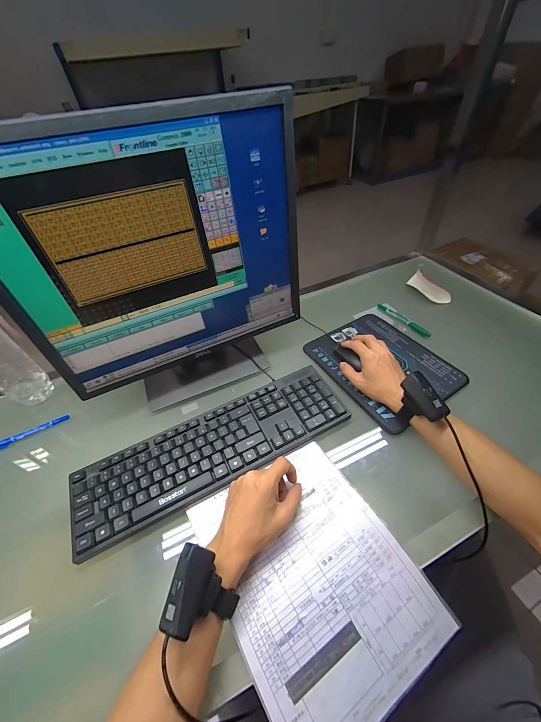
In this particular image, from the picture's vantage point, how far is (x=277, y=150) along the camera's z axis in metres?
0.37

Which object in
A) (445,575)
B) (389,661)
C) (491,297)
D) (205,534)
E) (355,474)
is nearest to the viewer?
(389,661)

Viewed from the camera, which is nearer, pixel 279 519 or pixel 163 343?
pixel 279 519

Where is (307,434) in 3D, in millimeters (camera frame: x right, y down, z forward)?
(59, 119, 455)

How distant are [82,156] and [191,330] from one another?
0.813 feet

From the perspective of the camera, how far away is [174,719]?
24.0 centimetres

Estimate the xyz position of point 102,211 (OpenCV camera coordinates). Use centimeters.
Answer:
(-19.6, -17.5, 32.8)

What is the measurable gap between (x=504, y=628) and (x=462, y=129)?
0.96 meters

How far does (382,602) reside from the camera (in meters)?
0.32

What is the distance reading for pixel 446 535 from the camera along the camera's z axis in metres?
0.36

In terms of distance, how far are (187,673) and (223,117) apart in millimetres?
573

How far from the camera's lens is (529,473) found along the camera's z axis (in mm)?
340

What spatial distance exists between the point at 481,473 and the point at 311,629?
0.914 ft

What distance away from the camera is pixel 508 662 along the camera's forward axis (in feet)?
1.45

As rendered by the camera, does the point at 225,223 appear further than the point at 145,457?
No

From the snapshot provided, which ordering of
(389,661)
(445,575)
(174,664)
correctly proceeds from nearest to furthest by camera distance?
(174,664) < (389,661) < (445,575)

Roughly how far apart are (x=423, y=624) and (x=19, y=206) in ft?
2.07

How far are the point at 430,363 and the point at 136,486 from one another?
0.56 m

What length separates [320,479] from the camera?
1.375 feet

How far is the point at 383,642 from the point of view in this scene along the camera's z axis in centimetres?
30.3

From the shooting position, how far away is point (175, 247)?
0.39 meters

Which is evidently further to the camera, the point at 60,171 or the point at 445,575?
the point at 445,575

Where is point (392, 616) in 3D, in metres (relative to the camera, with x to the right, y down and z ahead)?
(0.136, 0.285, 0.314)
